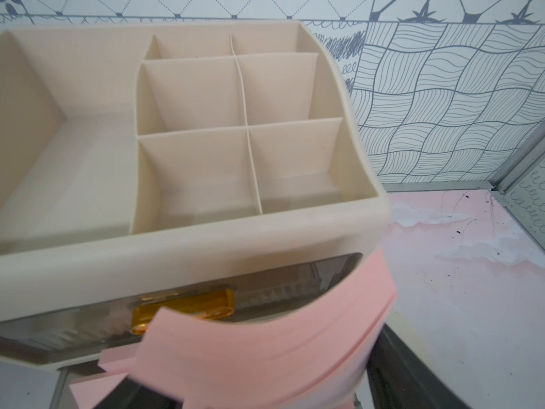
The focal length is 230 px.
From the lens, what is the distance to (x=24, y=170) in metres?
0.144

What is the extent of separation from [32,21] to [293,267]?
1.341ft

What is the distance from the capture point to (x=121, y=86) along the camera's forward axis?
17.4 cm

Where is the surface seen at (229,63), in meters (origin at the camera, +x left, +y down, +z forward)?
(0.026, -0.078, 0.134)

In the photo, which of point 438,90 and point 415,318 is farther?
point 438,90

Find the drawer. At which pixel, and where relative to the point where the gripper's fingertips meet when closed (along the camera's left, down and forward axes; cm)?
[163,244], offset (4.2, -3.5, -0.9)

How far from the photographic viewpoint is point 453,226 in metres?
0.416

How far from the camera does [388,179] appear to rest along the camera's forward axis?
19.46 inches

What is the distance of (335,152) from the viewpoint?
13.3 centimetres

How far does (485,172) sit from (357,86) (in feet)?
1.282

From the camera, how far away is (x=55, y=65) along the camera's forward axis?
0.159 m

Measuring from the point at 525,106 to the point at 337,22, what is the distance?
1.240 feet

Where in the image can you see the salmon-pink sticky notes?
(270,347)

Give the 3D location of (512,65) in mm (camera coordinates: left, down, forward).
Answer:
(-368, -198, 343)

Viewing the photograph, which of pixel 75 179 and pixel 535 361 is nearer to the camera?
pixel 75 179

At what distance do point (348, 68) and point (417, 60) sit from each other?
0.101 meters

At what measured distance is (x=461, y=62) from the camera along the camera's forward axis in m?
0.334

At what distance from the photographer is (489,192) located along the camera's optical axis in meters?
0.495
